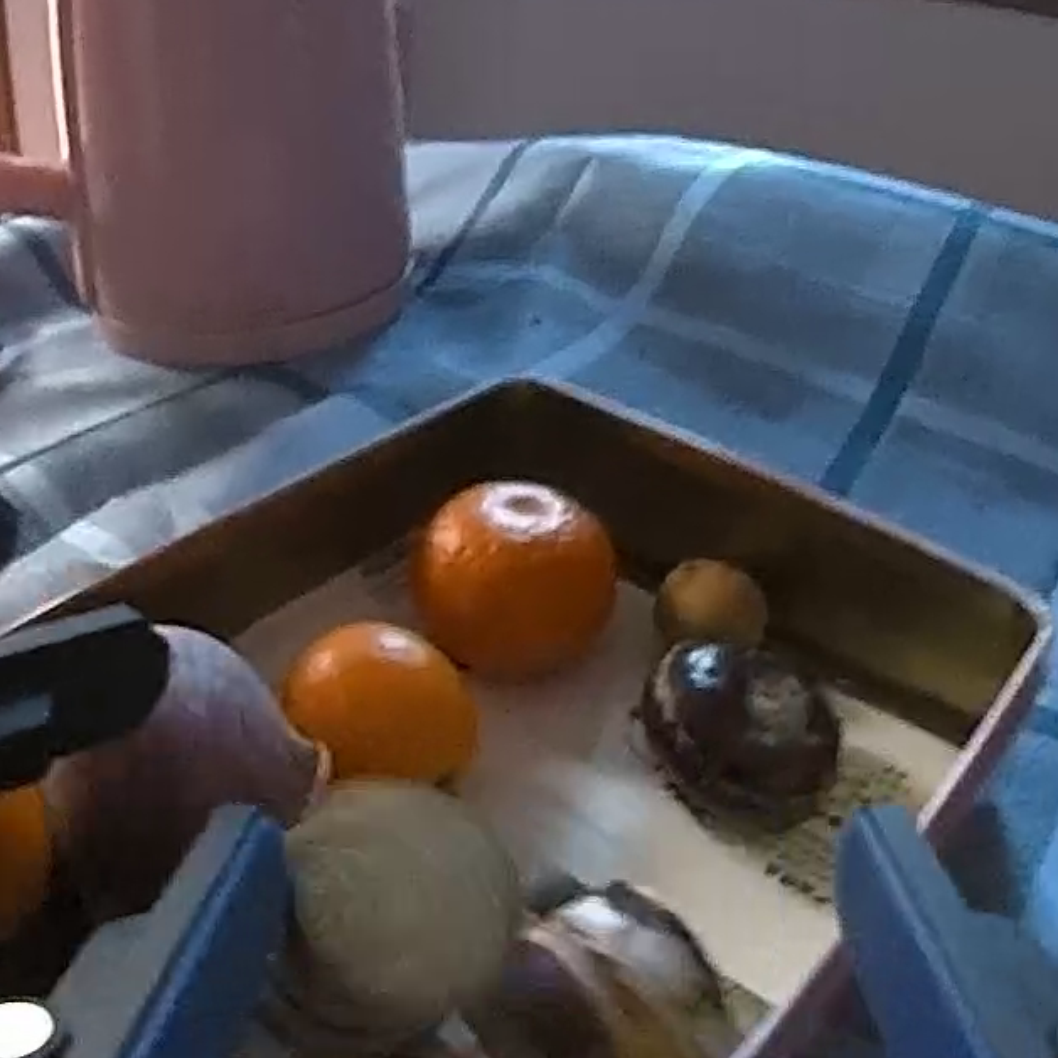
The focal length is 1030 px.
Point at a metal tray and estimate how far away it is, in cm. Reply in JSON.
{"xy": [998, 711], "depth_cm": 16.7}
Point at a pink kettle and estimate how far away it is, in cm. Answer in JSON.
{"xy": [231, 63], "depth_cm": 32.1}
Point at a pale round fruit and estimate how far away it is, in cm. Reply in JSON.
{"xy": [400, 905], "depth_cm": 12.7}
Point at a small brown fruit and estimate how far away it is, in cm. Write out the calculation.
Location: (711, 602)
Edge pixels: (657, 601), (765, 601)
Size in pixels = 765 - 657 = 108 px
Physical size ≈ 2.5 cm
Depth = focal length × physical size / size in pixels = 1030 × 2.5 / 108 = 23.8 cm
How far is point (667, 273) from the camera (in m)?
0.385
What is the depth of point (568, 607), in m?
0.225
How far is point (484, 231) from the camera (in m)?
0.437
